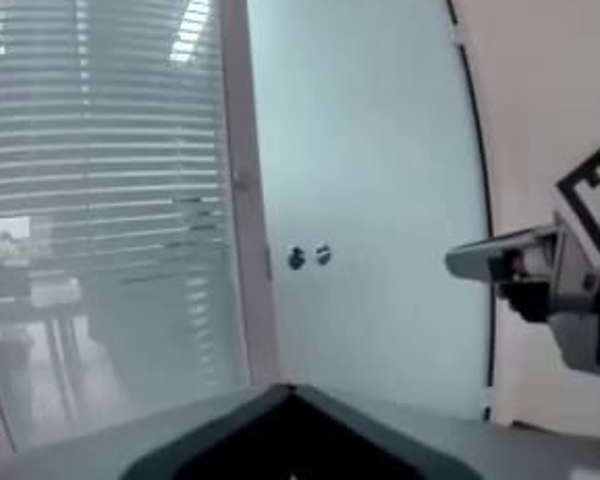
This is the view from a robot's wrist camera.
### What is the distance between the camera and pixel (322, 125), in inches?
23.3in

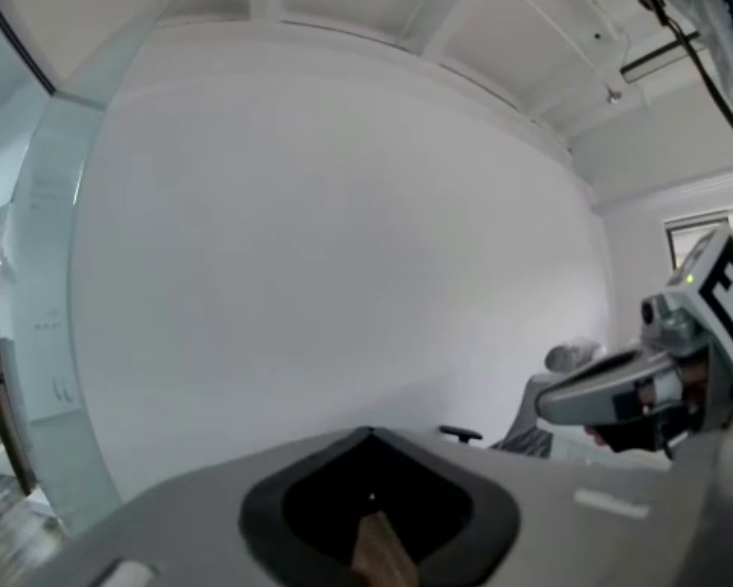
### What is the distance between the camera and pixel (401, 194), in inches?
42.1in

